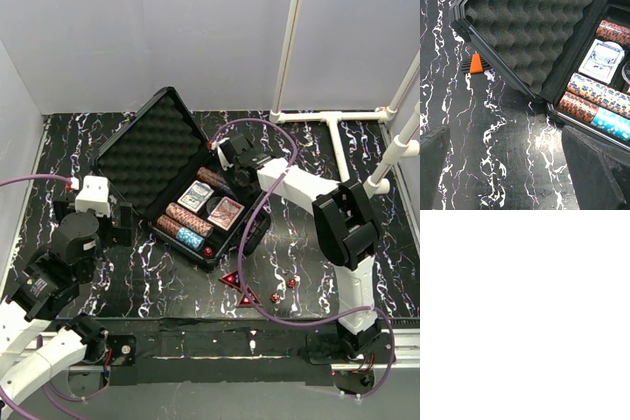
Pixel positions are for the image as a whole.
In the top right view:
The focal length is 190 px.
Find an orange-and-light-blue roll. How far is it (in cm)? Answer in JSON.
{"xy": [597, 115], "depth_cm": 33.8}
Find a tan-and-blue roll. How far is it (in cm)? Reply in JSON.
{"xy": [606, 96], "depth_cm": 34.9}
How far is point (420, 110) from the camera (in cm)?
43.9
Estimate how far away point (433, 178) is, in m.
0.117
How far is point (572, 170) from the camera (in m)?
0.126
